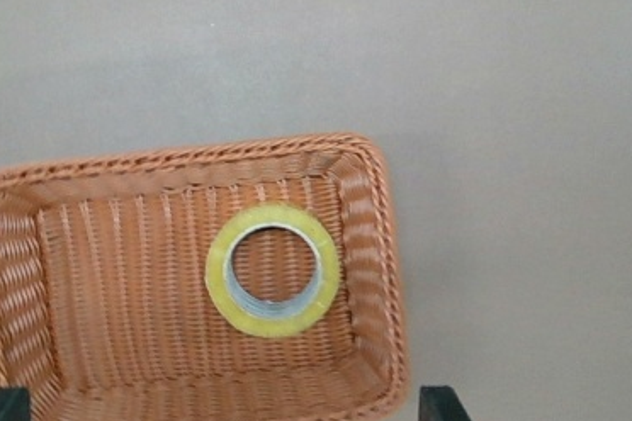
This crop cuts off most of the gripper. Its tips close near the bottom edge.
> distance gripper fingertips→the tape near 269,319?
402 mm.
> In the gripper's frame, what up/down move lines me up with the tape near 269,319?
113 mm down.
